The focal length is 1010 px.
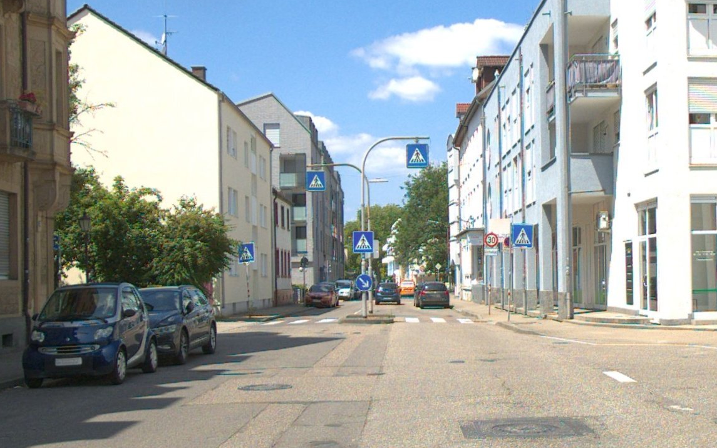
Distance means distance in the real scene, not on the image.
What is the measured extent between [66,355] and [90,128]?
32.2 metres

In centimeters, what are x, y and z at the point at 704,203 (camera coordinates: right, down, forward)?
(965, -57, 2762)

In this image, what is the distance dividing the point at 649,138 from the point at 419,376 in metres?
15.7

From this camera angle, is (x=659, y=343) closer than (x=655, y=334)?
Yes

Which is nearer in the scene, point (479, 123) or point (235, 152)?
point (235, 152)

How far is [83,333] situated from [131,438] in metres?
5.91

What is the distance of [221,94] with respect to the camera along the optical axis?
4628 cm

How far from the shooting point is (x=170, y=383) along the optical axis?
15820 millimetres

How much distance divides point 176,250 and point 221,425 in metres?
31.4

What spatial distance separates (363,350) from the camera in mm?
21490

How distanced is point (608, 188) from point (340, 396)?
21.2m

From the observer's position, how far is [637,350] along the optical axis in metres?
19.5

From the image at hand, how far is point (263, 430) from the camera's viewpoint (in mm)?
10399

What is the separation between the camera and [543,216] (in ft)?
119

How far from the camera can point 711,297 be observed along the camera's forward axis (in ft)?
90.9

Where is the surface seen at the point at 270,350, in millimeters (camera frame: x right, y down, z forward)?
(-1943, 2668, 22557)

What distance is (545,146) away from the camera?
36493 mm

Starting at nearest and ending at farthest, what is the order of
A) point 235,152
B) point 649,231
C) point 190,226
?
point 649,231 < point 190,226 < point 235,152

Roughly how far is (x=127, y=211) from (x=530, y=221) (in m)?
16.4

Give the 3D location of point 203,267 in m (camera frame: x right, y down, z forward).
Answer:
(-6.30, 1.72, 42.18)

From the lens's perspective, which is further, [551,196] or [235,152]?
[235,152]

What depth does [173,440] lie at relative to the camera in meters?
9.94

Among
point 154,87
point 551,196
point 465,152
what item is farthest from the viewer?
point 465,152
